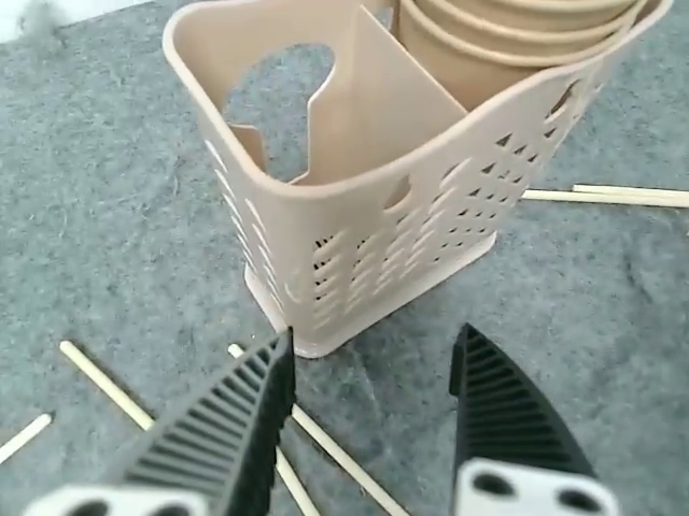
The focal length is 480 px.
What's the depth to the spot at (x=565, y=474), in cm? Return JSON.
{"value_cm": 7.8}
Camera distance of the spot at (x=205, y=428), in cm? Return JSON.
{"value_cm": 9.0}
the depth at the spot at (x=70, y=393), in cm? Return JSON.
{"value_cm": 23.9}
